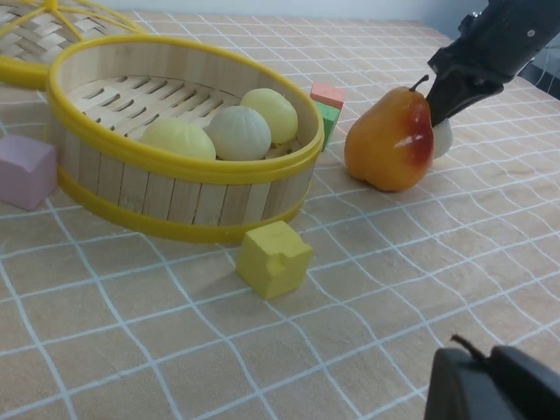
Tell me the width of the yellow block at x=276, y=254 in the real world. Give it in cm. Leave out the unit.

5.3

